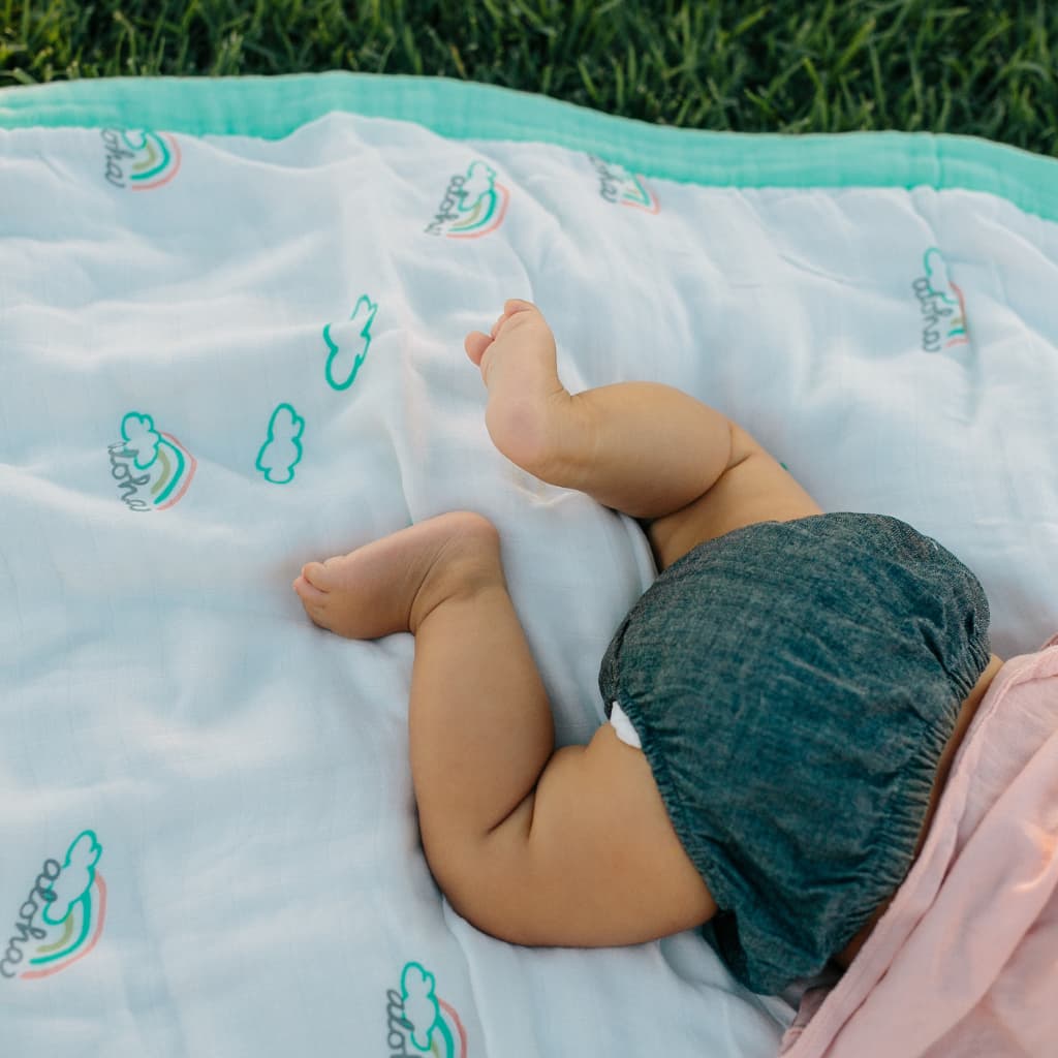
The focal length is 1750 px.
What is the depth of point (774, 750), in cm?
90.0
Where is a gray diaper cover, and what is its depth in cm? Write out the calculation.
Position in the image: (798, 720)
Edges: (759, 992), (828, 518)
Size in pixels = √((828 - 759)² + (992 - 518)²) = 479 px
Physical size ≈ 25.0 cm
Depth = focal length × physical size / size in pixels = 1750 × 25.0 / 479 = 91.3 cm
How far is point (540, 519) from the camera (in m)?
1.035
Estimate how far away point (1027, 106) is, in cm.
131.1
